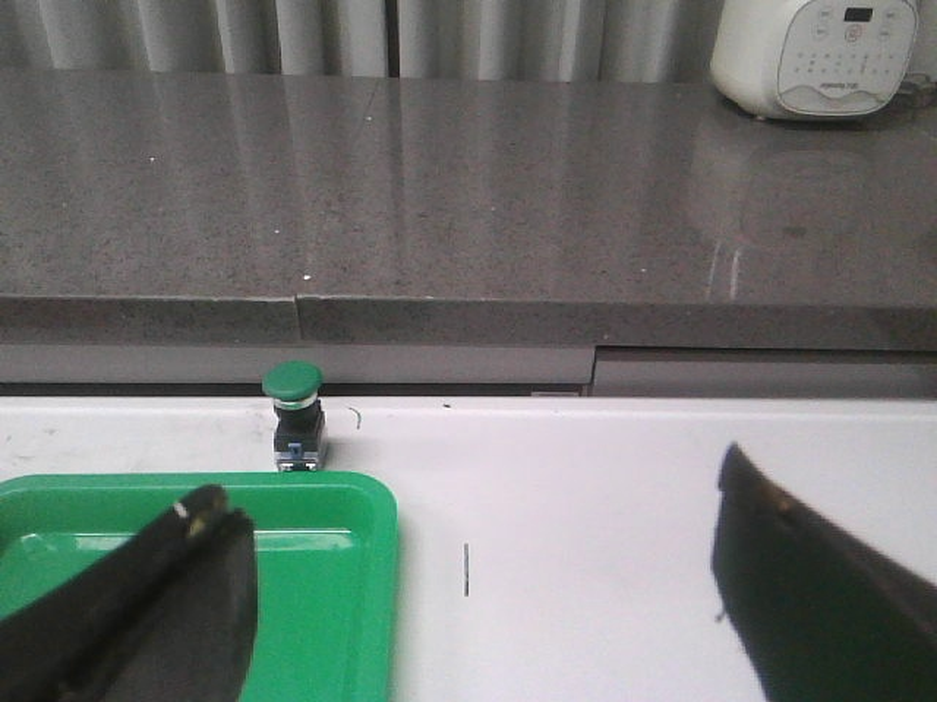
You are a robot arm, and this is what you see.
How far does the TCP still need to travel forward to reach the level of the green button seen at <295, 380> in inches?
Answer:
13.0 inches
State the lateral offset of the green button seen at <295, 380> with respect to the gripper tips. (in inches)
Answer:
4.6 inches left
